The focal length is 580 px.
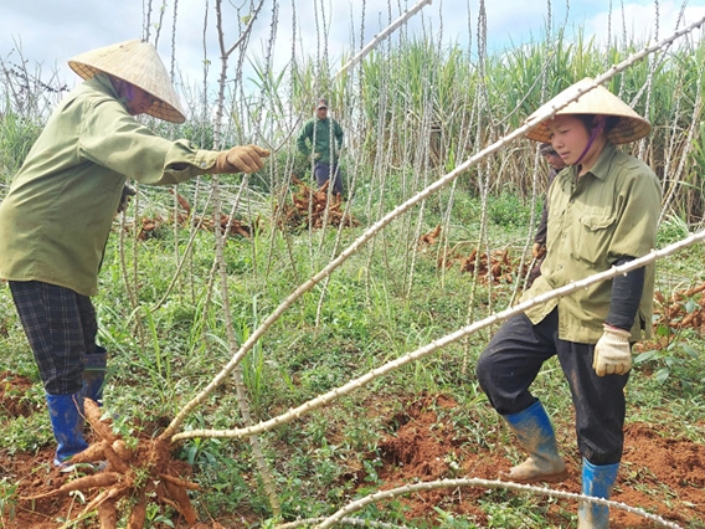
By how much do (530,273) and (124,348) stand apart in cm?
199

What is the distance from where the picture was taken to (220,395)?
2519 millimetres

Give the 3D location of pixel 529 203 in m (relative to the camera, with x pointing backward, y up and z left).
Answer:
(-8.14, 0.86, -2.48)

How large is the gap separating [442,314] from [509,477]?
168 cm

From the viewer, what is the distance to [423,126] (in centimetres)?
394

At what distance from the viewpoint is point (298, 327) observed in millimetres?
3314

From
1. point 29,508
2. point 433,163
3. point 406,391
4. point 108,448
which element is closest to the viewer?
point 108,448

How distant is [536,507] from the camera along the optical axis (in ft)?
6.79

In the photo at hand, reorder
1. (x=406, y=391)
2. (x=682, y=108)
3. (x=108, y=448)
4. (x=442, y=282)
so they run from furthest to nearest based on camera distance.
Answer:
1. (x=682, y=108)
2. (x=442, y=282)
3. (x=406, y=391)
4. (x=108, y=448)

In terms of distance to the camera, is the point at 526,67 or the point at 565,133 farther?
the point at 526,67

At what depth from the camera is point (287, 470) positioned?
84.8 inches

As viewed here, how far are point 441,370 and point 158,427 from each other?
56.0 inches

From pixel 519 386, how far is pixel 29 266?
5.65 feet

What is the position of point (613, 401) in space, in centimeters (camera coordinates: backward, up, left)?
(-179, -42, -80)

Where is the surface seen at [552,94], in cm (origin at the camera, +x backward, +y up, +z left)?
(-726, 211, -250)

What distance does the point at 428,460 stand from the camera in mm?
2282

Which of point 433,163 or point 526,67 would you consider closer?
point 526,67

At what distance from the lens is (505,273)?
14.8 ft

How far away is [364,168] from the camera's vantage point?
942cm

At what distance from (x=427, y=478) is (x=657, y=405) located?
1.44m

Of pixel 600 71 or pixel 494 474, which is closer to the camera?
pixel 494 474

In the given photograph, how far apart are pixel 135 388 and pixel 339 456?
3.05 feet

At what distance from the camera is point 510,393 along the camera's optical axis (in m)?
2.05
